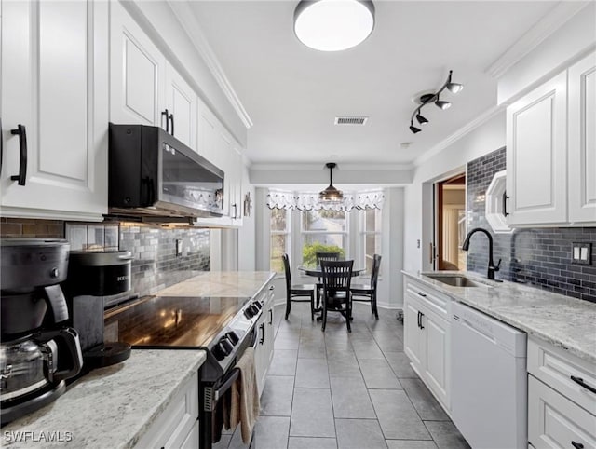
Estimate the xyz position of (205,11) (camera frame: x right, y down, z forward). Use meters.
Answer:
(-0.49, -1.12, 1.67)

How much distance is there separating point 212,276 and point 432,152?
3.33 metres

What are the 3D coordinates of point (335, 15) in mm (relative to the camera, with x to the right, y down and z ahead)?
(186, -1030, 1569)

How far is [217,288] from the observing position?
8.22 feet

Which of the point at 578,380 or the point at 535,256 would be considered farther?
the point at 535,256

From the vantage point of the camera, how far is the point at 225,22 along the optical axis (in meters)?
1.76

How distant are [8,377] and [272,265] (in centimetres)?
530

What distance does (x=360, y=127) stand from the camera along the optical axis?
11.5ft

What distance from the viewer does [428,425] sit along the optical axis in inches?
87.9

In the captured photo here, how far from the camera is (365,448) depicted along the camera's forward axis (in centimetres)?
200

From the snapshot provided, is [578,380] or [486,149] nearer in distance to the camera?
[578,380]

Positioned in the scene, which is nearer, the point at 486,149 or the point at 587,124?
the point at 587,124

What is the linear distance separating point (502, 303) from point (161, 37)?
2.27 meters

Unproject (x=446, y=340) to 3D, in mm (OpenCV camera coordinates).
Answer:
(1024, 799, 2197)

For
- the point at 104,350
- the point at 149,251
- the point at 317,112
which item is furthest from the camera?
the point at 317,112

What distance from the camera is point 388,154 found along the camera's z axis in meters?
4.71

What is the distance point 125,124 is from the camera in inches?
46.4

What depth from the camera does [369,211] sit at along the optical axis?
20.4ft

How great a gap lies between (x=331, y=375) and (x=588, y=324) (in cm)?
210

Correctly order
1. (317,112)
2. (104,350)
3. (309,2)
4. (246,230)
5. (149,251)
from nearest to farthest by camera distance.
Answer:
(104,350)
(309,2)
(149,251)
(317,112)
(246,230)

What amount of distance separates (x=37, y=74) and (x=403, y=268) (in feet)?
18.7

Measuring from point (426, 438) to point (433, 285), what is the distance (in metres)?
1.01

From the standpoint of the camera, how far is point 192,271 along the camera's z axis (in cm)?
301
